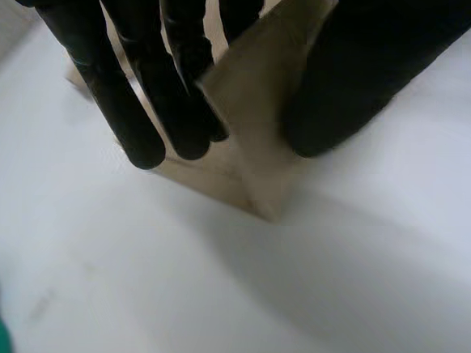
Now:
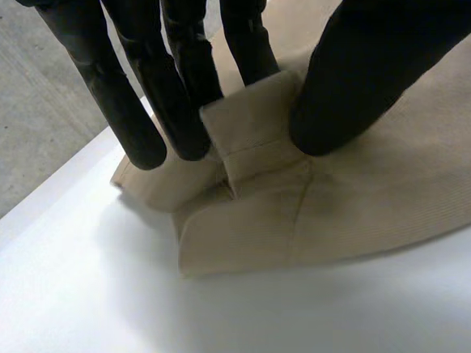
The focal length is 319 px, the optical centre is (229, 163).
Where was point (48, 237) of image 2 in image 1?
[31, 102]
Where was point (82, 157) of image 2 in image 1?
[39, 47]
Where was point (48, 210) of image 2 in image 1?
[25, 87]
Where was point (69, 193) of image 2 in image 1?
[36, 76]
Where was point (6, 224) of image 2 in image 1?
out of view
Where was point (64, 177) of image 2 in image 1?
[29, 62]
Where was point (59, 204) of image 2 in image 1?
[31, 83]
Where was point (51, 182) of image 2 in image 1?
[20, 65]
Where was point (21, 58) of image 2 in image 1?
out of view
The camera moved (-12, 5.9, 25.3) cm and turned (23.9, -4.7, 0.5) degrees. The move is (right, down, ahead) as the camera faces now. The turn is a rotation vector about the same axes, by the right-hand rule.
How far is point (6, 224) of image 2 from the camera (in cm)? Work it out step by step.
Same point in image 1: out of view, so can't triangulate
Depth by eye: about 38.2 cm
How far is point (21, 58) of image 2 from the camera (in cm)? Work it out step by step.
Same point in image 1: out of view, so can't triangulate
Depth by eye: about 45.1 cm
